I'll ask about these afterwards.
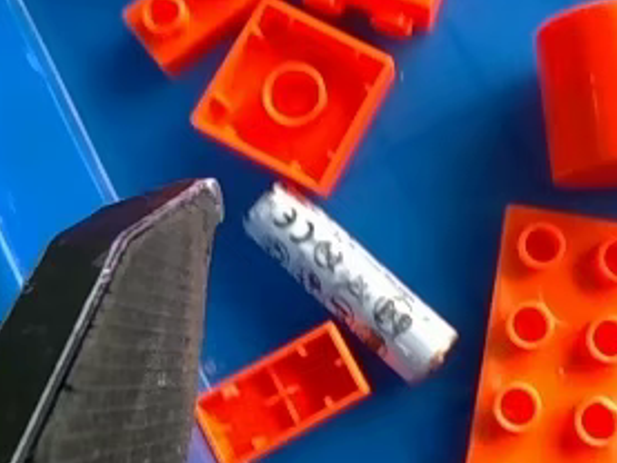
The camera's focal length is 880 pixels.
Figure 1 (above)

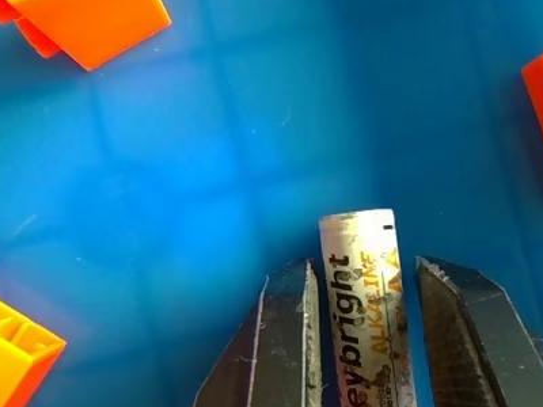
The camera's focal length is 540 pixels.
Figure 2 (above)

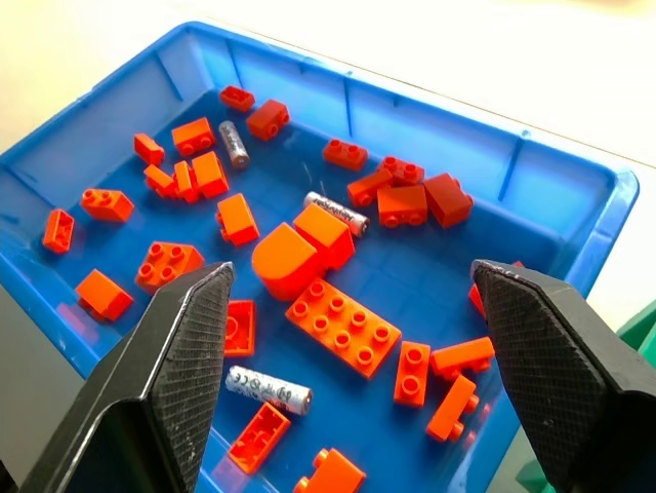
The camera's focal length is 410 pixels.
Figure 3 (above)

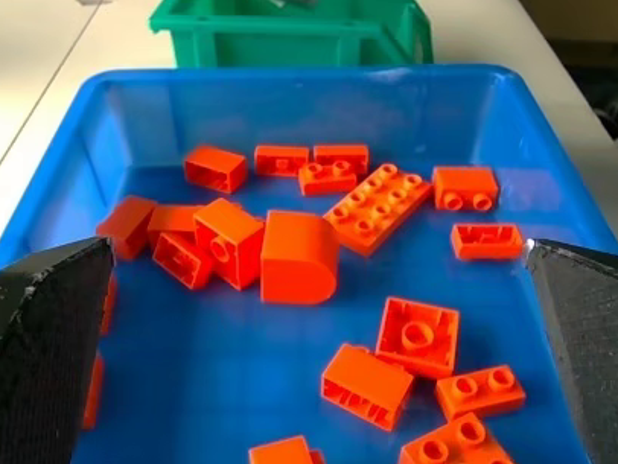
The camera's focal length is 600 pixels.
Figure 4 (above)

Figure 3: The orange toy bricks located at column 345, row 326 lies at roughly 22 cm from the camera.
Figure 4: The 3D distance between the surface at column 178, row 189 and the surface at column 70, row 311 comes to 26 cm.
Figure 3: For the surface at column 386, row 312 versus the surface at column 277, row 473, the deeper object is the surface at column 386, row 312.
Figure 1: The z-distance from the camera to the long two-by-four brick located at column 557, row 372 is 16 cm.
